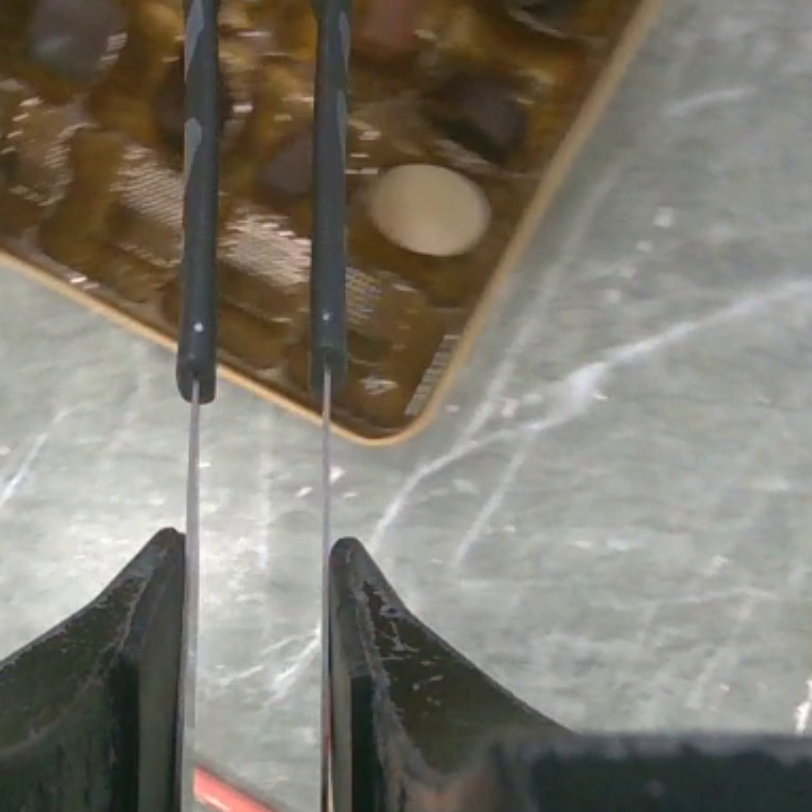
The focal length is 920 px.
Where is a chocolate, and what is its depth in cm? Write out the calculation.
Position in the image: (77, 18)
Edges: (32, 11), (114, 52)
Apparent span = √((114 - 32)² + (52 - 11)²) = 92 px
Actual span ≈ 2.7 cm
Depth = focal length × actual span / apparent span = 920 × 2.7 / 92 = 27.0 cm
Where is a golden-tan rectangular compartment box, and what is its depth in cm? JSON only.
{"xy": [501, 11], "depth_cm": 25.9}
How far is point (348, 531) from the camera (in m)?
0.344
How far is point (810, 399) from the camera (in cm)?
31.8
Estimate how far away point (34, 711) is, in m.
0.078
